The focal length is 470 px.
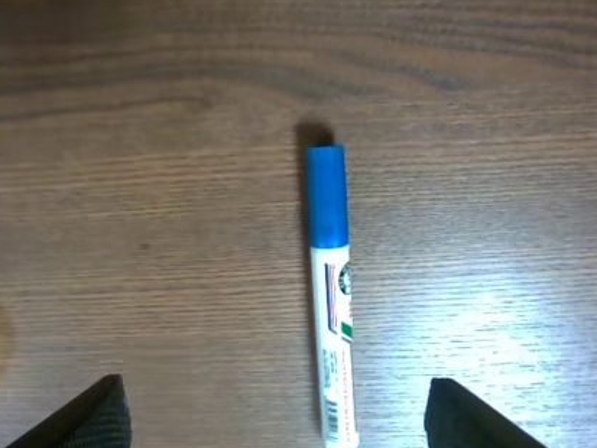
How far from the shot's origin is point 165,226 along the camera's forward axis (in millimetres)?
189

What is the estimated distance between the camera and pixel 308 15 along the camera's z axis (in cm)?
17.2

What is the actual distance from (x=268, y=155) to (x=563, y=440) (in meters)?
0.191

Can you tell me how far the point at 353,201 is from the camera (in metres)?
0.190

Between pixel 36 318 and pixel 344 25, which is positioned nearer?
pixel 344 25

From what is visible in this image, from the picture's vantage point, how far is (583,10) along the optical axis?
17.7 cm

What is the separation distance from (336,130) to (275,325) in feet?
0.281

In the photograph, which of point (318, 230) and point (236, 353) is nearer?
point (318, 230)

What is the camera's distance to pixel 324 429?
20.6 centimetres

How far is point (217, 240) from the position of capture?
0.191 metres

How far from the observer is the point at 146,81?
6.89 inches

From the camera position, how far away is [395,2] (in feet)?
0.567

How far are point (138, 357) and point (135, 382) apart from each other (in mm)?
12

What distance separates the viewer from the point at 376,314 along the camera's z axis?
0.202 metres

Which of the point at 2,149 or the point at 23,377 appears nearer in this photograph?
the point at 2,149

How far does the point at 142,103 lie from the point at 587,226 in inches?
7.33

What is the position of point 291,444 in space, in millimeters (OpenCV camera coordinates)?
(-3, 102, 217)

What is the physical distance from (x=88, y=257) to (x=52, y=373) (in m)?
0.058

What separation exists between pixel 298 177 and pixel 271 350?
0.252 ft

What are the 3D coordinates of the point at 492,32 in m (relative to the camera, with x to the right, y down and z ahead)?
(0.072, -0.071, 0.177)

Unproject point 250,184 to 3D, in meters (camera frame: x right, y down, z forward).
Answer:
(-0.019, -0.016, 0.186)
